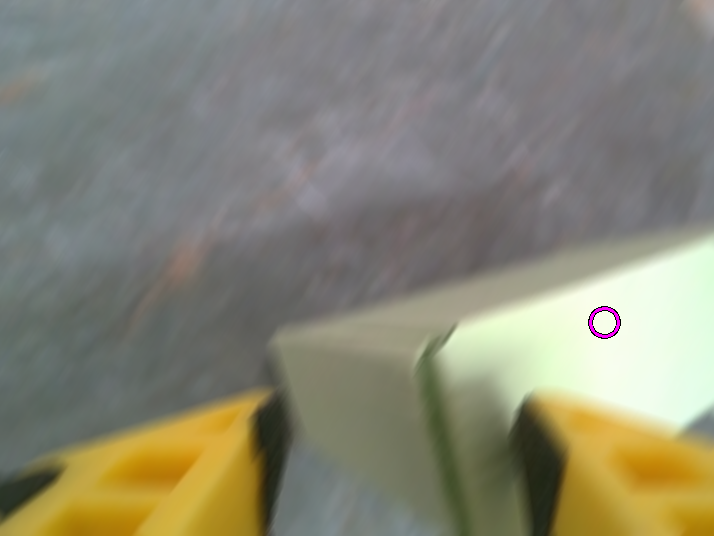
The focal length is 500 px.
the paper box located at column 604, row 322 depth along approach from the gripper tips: 28 mm.
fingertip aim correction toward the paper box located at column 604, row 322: Right by 48 mm; up by 2 mm.
